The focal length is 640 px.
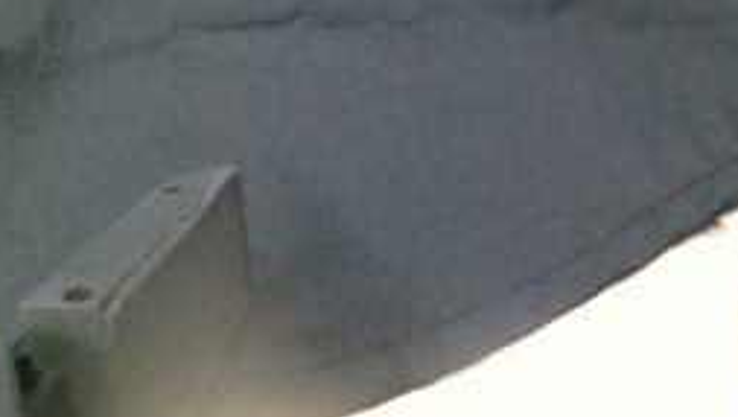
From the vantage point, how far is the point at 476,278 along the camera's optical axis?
9.5 cm

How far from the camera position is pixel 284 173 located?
10.2 cm

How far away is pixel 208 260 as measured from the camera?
0.269 ft

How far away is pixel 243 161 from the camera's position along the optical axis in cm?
10.4

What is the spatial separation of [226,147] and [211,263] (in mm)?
28

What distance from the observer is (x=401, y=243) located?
0.097m

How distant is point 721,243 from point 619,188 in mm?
18

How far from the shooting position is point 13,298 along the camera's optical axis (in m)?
0.100

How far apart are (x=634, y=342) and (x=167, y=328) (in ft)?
0.228

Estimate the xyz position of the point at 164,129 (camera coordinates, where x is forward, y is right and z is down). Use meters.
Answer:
(0.106, -0.033, -0.013)

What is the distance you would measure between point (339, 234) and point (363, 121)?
1.9cm

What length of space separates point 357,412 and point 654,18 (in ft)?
0.271

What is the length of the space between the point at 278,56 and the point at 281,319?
0.044m

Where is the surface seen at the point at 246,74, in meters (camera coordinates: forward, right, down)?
(0.108, -0.020, -0.023)

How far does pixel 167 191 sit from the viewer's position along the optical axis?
0.085 m

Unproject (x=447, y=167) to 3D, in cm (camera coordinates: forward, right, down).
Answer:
(10.0, 1.3, -0.7)

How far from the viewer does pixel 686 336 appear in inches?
3.85

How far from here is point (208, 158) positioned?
0.104 m
